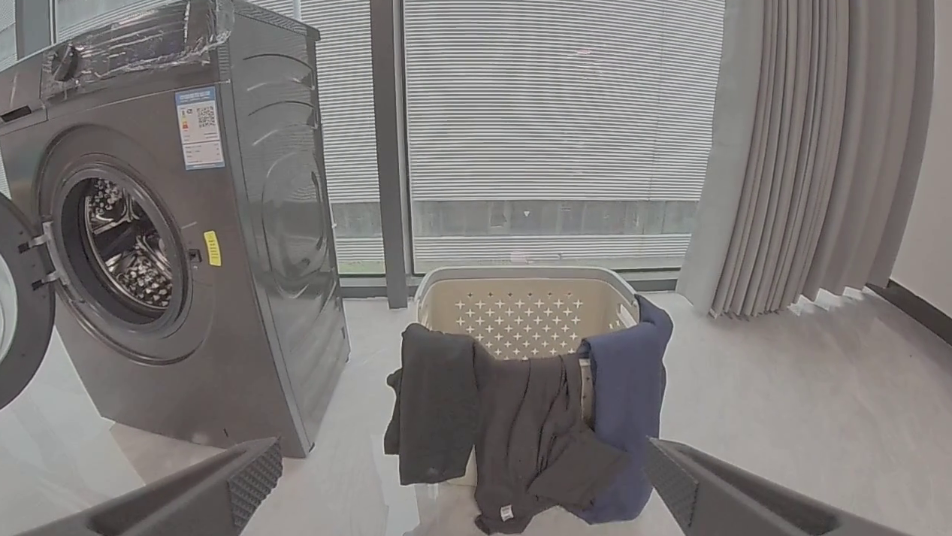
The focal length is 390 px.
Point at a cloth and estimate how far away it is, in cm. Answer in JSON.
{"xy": [430, 434], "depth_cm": 53.8}
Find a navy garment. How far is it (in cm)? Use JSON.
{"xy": [626, 361], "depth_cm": 50.2}
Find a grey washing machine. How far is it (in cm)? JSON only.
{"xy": [160, 140], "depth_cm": 46.7}
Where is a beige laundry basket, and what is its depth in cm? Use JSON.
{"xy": [525, 313], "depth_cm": 78.5}
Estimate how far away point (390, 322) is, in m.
1.224
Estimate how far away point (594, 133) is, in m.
1.226
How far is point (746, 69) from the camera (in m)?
0.881
